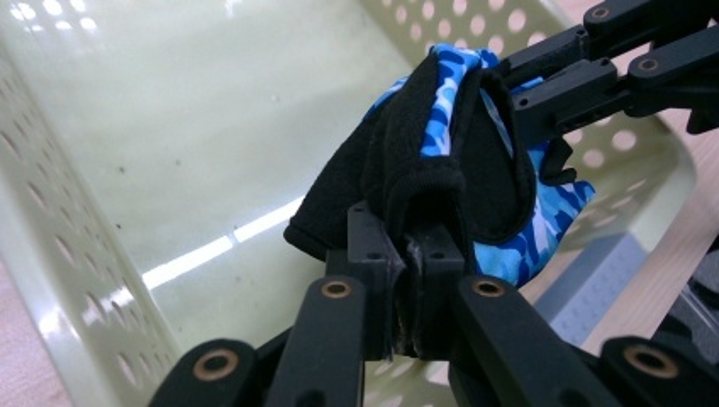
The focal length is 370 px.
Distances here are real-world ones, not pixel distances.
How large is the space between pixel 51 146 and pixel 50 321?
103 mm

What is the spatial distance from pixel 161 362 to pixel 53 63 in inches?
5.73

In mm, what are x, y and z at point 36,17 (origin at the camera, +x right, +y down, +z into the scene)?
(-152, -88, 173)

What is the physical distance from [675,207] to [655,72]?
55 millimetres

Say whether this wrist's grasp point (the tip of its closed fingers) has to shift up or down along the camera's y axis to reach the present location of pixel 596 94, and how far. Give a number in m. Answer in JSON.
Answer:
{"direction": "up", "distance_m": 0.045}

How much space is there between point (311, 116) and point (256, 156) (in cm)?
4.1

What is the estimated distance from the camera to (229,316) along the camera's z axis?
14.8cm

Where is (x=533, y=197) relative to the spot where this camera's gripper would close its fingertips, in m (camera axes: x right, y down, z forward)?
(0.049, -0.010, 0.010)

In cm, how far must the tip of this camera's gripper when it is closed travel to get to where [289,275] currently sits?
6.9

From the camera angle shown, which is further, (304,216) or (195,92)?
(195,92)

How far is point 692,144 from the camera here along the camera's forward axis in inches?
12.75

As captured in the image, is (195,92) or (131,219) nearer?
(131,219)

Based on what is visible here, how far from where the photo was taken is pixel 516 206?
0.124 meters

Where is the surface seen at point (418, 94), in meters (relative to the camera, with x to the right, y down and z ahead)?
(0.015, -0.028, 0.093)

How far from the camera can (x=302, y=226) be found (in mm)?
103

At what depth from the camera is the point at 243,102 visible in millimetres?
192

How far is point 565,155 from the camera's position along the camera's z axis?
147 millimetres

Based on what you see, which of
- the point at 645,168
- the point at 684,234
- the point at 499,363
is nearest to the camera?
the point at 499,363

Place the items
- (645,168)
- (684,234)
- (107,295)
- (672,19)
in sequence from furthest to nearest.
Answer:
(684,234) > (645,168) > (672,19) > (107,295)

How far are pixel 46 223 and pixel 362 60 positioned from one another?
192 mm

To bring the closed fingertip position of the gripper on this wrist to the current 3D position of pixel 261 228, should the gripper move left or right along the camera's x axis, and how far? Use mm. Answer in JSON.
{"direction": "left", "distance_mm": 54}

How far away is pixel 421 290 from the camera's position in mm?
73

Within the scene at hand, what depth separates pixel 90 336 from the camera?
7.3 cm

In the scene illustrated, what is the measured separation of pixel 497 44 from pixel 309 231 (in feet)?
0.501

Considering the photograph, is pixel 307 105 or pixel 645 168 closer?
pixel 645 168

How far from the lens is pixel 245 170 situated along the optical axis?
176 millimetres

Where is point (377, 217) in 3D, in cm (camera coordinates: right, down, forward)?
(0.4, 0.3, 9.0)
